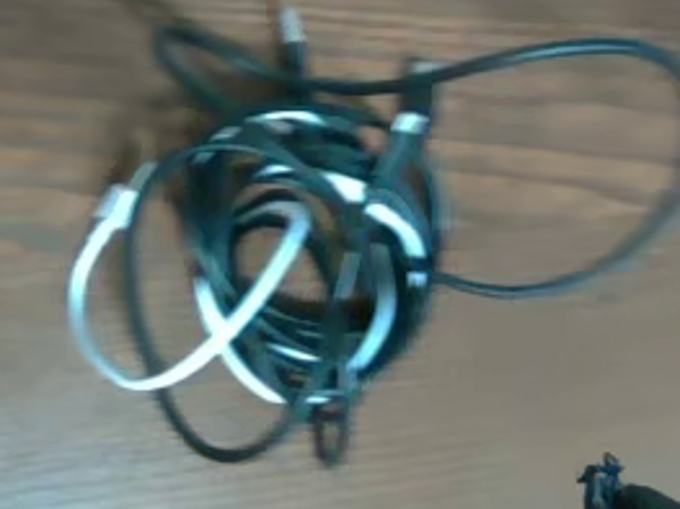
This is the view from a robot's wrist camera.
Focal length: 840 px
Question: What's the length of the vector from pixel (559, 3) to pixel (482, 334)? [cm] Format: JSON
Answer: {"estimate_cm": 15.9}

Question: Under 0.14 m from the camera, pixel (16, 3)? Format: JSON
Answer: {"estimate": false}

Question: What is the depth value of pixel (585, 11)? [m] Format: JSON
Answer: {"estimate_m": 0.411}

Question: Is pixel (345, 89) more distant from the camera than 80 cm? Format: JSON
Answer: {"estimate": false}

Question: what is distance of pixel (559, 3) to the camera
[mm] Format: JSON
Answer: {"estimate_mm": 404}

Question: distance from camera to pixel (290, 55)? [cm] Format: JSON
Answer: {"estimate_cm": 33.1}

